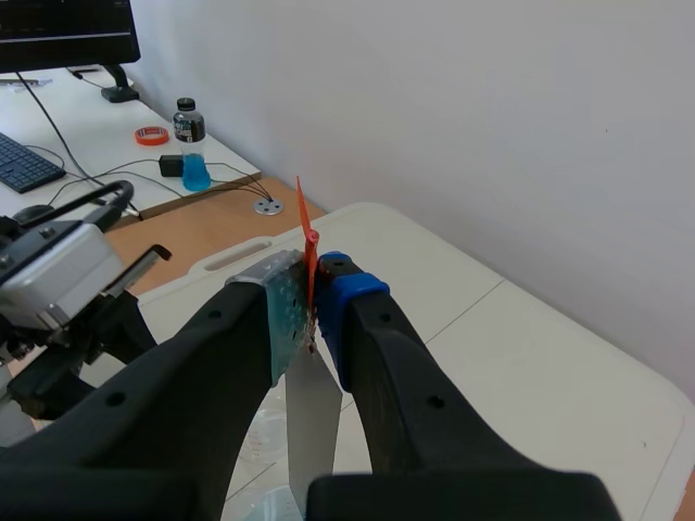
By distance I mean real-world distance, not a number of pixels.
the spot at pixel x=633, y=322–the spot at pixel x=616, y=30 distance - 42 centimeters.
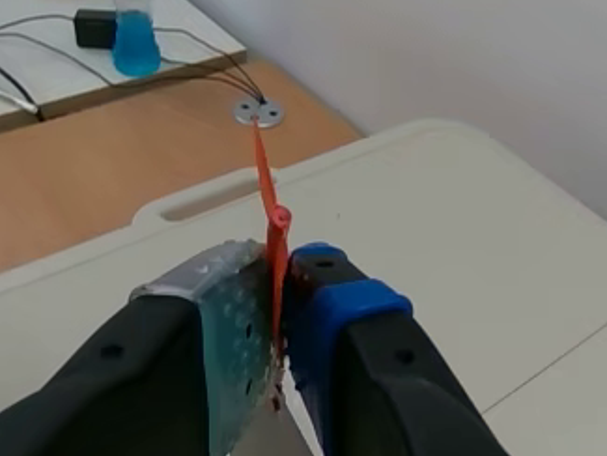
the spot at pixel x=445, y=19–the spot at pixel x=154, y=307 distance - 84 centimeters.
